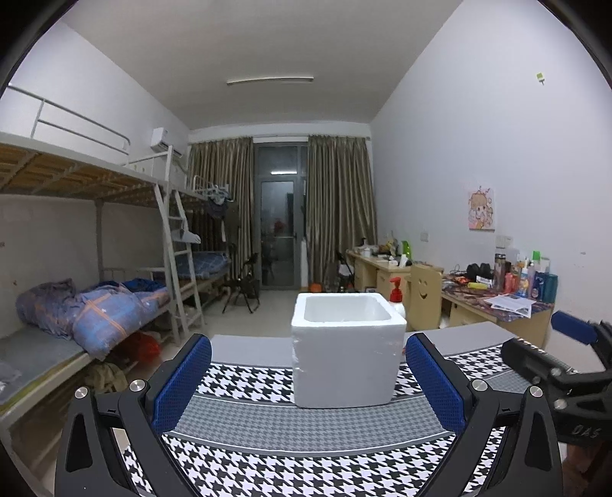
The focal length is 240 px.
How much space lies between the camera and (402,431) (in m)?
0.273

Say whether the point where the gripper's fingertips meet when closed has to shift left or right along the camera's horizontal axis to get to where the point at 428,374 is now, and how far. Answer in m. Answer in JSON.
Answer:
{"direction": "right", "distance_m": 0.052}

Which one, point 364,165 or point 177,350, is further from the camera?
point 364,165

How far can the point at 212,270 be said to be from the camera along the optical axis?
312.8 cm

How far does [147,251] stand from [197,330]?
145.0 centimetres

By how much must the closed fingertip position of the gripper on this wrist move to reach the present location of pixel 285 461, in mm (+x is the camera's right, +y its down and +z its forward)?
(-29, 222, 100)

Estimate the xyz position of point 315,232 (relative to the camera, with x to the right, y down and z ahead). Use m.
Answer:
(0.128, -0.560, 3.862)

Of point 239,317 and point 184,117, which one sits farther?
point 184,117

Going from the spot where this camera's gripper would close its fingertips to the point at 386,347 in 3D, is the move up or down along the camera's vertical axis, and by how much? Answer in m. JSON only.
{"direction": "down", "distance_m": 0.086}

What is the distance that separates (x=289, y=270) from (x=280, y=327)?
67.39 inches

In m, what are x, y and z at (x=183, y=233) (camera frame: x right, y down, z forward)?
(-1.127, -0.297, 1.910)

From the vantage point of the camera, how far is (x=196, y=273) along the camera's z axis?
9.541 feet

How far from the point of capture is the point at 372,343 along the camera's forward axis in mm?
323

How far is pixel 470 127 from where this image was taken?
1.272 metres

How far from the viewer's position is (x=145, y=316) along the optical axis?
4.065 ft

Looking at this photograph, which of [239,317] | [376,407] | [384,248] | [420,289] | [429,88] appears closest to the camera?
[376,407]

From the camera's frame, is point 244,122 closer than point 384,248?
No

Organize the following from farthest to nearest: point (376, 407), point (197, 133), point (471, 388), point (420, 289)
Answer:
point (197, 133)
point (420, 289)
point (376, 407)
point (471, 388)

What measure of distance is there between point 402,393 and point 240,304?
314.4 cm

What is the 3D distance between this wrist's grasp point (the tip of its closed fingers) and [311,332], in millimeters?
201

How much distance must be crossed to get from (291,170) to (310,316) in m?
3.896

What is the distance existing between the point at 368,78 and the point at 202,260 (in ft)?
11.669

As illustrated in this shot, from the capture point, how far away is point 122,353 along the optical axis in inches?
52.08

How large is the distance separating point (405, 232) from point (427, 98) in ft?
5.479

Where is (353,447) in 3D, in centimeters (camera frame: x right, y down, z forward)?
(6.4, 25.4, 25.3)

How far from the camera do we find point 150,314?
55.17 inches

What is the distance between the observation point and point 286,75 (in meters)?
2.335
